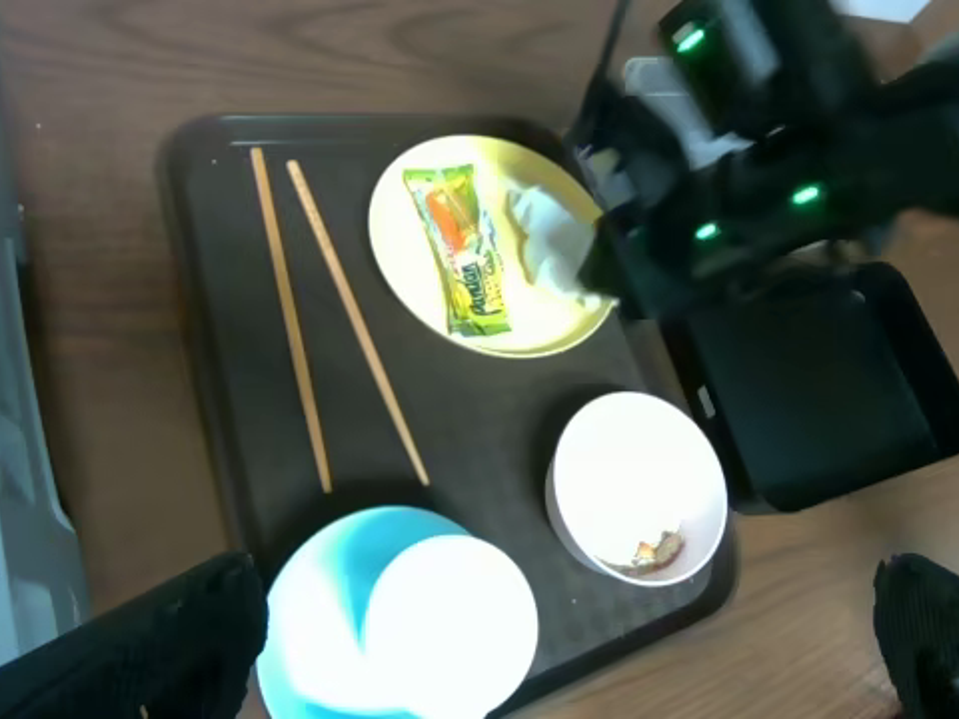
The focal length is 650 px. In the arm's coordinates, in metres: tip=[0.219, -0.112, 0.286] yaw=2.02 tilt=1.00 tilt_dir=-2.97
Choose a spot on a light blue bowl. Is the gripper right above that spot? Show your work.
Light blue bowl: at (310, 666)
Going straight down, the gripper lands at: (359, 658)
Error right in the image ≈ -0.013 m
Error up in the image ≈ 0.000 m
Image right, in the arm's axes = (cos(yaw), sin(yaw)) = (cos(2.02), sin(2.02)) = (-0.434, 0.901)
Image up, in the arm's axes = (-sin(yaw), cos(yaw)) = (-0.901, -0.434)
Move = error right × image right + error up × image up = -0.013 × (-0.434, 0.901) + 0.000 × (-0.901, -0.434) = (0.006, -0.012) m
Target = tip + move = (0.219, -0.112) + (0.006, -0.012) = (0.225, -0.124) m
Length of the move = √(0.006² + (-0.012)²) = 0.013 m
Lined up (within 0.02 m)? 0.013 < 0.02, so yes
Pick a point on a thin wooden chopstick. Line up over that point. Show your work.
Thin wooden chopstick: at (292, 166)
Going straight down, the gripper lands at: (359, 658)
Error right in the image ≈ -0.080 m
Error up in the image ≈ 0.305 m
Image right, in the arm's axes = (cos(yaw), sin(yaw)) = (cos(2.02), sin(2.02)) = (-0.434, 0.901)
Image up, in the arm's axes = (-sin(yaw), cos(yaw)) = (-0.901, -0.434)
Move = error right × image right + error up × image up = -0.080 × (-0.434, 0.901) + 0.305 × (-0.901, -0.434) = (-0.240, -0.204) m
Target = tip + move = (0.219, -0.112) + (-0.240, -0.204) = (-0.021, -0.316) m
Length of the move = √((-0.240)² + (-0.204)²) = 0.315 m
Lined up before moving (within 0.02 m)? 0.315 ≥ 0.02, so no
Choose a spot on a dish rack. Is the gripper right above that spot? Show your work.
Dish rack: at (4, 582)
Going straight down, the gripper lands at: (359, 658)
Error right in the image ≈ -0.122 m
Error up in the image ≈ 0.019 m
Image right, in the arm's axes = (cos(yaw), sin(yaw)) = (cos(2.02), sin(2.02)) = (-0.434, 0.901)
Image up, in the arm's axes = (-sin(yaw), cos(yaw)) = (-0.901, -0.434)
Move = error right × image right + error up × image up = -0.122 × (-0.434, 0.901) + 0.019 × (-0.901, -0.434) = (0.036, -0.118) m
Target = tip + move = (0.219, -0.112) + (0.036, -0.118) = (0.255, -0.230) m
Length of the move = √(0.036² + (-0.118)²) = 0.123 m
Lined up (within 0.02 m)? 0.123 ≥ 0.02, so no
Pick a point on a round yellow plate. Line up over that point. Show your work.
Round yellow plate: at (550, 320)
Going straight down, the gripper lands at: (359, 658)
Error right in the image ≈ 0.110 m
Error up in the image ≈ 0.230 m
Image right, in the arm's axes = (cos(yaw), sin(yaw)) = (cos(2.02), sin(2.02)) = (-0.434, 0.901)
Image up, in the arm's axes = (-sin(yaw), cos(yaw)) = (-0.901, -0.434)
Move = error right × image right + error up × image up = 0.110 × (-0.434, 0.901) + 0.230 × (-0.901, -0.434) = (-0.255, -0.001) m
Target = tip + move = (0.219, -0.112) + (-0.255, -0.001) = (-0.036, -0.113) m
Length of the move = √((-0.255)² + (-0.001)²) = 0.255 m
Lined up before moving (within 0.02 m)? 0.255 ≥ 0.02, so no
